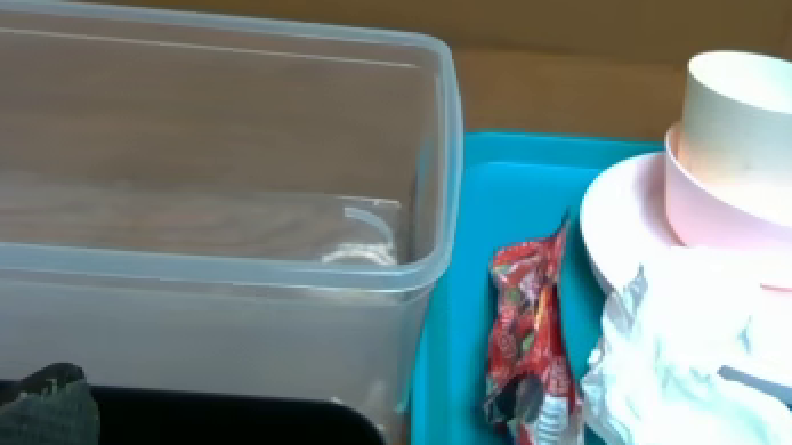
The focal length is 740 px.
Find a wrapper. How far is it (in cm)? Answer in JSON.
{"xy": [526, 352], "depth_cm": 28.6}
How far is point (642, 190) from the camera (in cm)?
41.8
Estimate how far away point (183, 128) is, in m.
0.380
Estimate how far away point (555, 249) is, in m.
0.340
